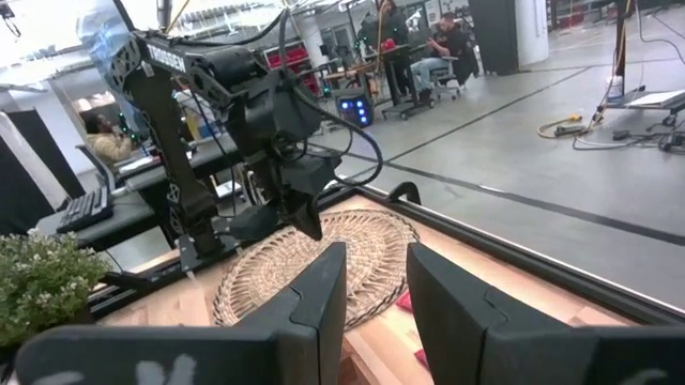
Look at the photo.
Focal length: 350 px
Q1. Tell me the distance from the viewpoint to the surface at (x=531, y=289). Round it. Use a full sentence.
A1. Relative to the camera, the surface at (x=531, y=289) sits at a depth of 43 cm.

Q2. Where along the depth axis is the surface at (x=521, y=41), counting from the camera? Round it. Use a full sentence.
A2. The z-distance from the camera to the surface at (x=521, y=41) is 479 cm.

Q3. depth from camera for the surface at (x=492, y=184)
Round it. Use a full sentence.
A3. The image puts the surface at (x=492, y=184) at a depth of 255 cm.

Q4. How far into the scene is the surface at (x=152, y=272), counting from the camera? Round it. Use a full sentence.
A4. The image puts the surface at (x=152, y=272) at a depth of 73 cm.

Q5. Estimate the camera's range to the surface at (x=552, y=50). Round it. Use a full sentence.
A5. From the viewpoint of this photo, the surface at (x=552, y=50) is 528 cm away.

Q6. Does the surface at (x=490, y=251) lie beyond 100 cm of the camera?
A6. no

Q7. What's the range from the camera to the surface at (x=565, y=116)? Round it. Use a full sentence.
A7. In this image, the depth of the surface at (x=565, y=116) is roughly 330 cm.

